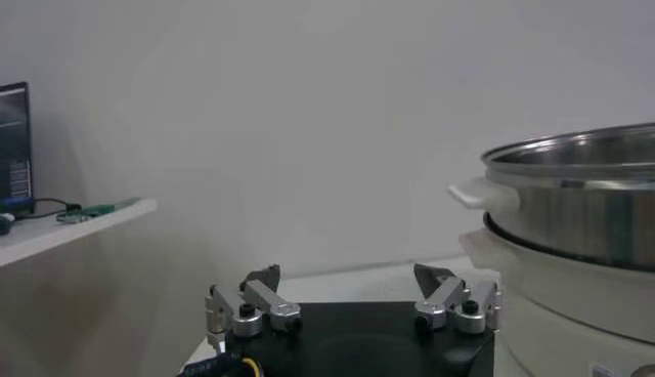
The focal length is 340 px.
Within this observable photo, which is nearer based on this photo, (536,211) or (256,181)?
(536,211)

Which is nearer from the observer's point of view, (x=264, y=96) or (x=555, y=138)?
(x=555, y=138)

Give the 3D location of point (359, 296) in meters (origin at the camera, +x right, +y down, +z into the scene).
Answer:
(0.049, 0.177, 0.568)

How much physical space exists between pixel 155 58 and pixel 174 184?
0.250m

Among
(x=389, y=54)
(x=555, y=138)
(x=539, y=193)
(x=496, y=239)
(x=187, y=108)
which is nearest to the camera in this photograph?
(x=539, y=193)

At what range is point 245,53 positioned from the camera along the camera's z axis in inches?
24.92

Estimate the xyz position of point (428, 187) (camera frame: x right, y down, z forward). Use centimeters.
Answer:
(18.7, -0.7, 64.3)

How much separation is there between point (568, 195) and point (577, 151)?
0.238 metres

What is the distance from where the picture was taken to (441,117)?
617mm

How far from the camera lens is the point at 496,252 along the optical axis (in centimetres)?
31.8

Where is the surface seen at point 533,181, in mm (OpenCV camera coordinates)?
(166, -8, 272)

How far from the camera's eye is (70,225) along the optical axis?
1.425 feet

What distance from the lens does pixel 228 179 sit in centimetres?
68.2

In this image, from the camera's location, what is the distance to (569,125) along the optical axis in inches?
23.45

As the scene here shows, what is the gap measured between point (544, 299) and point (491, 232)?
76mm

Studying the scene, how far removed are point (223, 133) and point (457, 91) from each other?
45.1 cm

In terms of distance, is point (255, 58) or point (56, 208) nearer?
point (255, 58)

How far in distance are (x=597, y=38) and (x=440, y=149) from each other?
1.028 ft

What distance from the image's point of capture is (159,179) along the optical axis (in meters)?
0.696

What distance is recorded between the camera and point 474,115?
0.610 m

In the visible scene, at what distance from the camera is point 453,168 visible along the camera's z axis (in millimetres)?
632

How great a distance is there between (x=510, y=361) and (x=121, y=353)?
83.0 cm

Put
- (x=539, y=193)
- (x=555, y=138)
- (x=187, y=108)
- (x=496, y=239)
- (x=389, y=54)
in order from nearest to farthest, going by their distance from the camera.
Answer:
(x=539, y=193)
(x=496, y=239)
(x=555, y=138)
(x=389, y=54)
(x=187, y=108)
